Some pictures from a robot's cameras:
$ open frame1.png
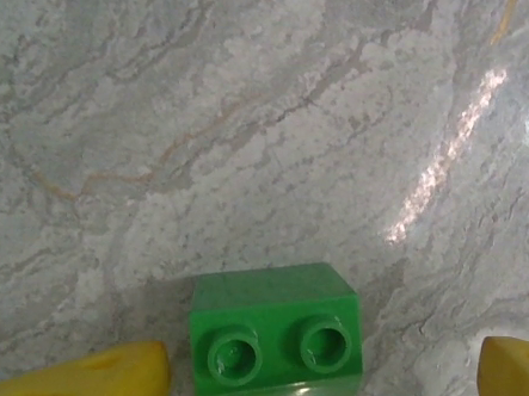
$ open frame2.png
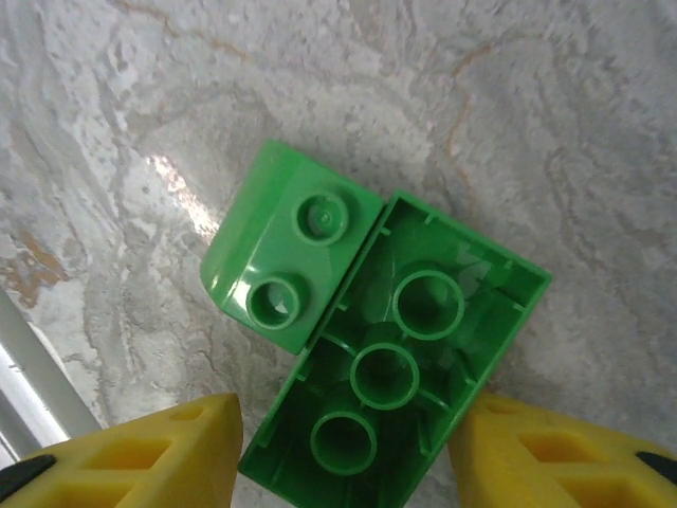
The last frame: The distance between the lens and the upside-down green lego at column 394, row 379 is 4 inches.
